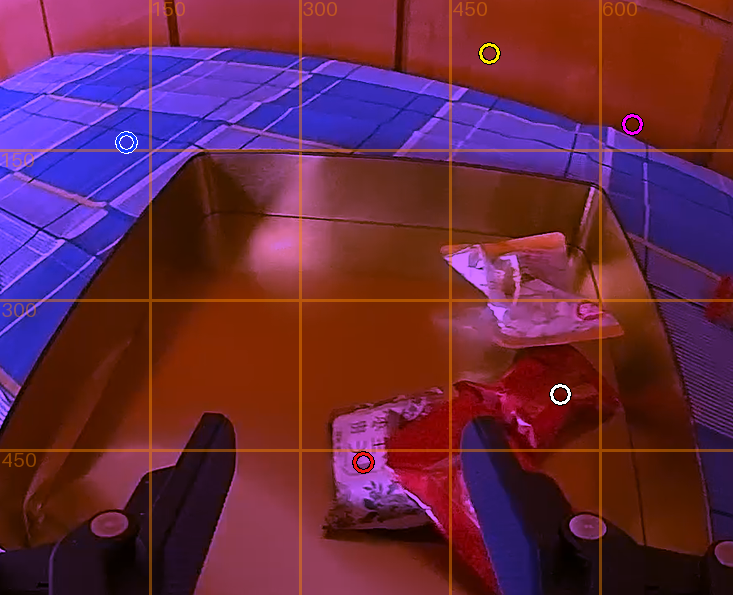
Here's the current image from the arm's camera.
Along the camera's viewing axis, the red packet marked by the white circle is 22.1 centimetres out.
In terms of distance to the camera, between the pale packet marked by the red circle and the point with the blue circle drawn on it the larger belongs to the point with the blue circle drawn on it.
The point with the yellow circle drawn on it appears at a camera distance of 53.6 centimetres.
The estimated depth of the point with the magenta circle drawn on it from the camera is 51.0 centimetres.
